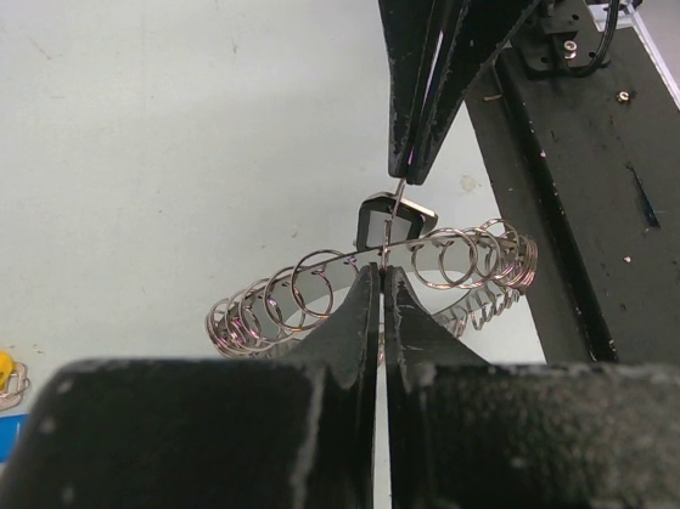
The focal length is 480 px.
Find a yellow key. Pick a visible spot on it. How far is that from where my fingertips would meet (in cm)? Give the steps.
Where the fingertips would meet: at (381, 277), depth ≈ 14.9 cm
Yellow key: at (3, 362), depth ≈ 25.6 cm
Forward = object depth − fingertip depth = 25.6 − 14.9 = 10.7 cm
Right of the fingertips ≈ -20.8 cm
Down from the fingertips ≈ 5.9 cm
Total distance = √(forward² + right² + down²) = √(10.7² + (-20.8)² + 5.9²) = 24.1 cm
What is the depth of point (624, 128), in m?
0.345
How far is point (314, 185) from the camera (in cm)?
31.7
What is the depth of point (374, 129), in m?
0.338
